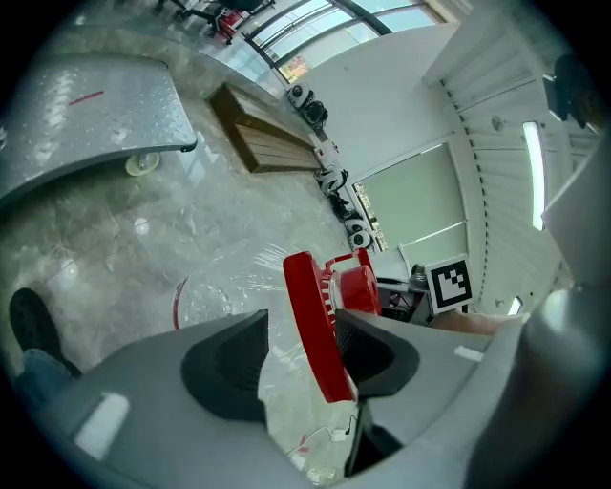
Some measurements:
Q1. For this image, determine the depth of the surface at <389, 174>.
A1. around 7.7 feet

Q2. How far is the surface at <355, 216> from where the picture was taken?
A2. around 8.5 feet

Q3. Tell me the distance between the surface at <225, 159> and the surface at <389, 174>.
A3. around 9.0 feet

